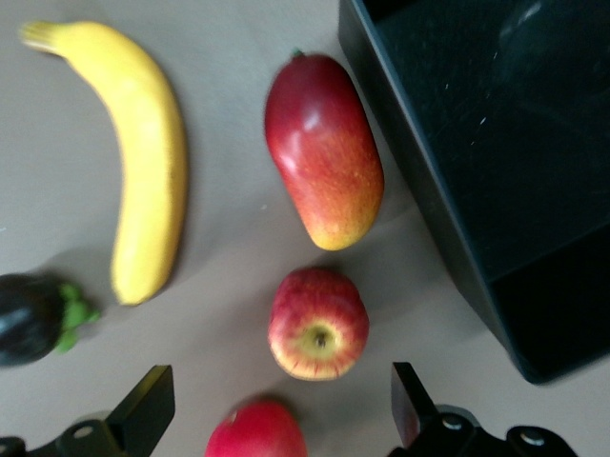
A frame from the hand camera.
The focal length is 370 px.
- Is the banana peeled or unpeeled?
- Unpeeled
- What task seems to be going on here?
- A gripper seems to be picking up produce, perhaps to place it in the dark bin.
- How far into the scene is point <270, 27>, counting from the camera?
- about 24.1 centimetres
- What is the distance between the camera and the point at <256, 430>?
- about 26.6 centimetres
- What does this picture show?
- Several fruits, including a banana, a mango and an apple, lie on a grey surface with part of an eggplant, a dark bin and two black gripper fingers in view.
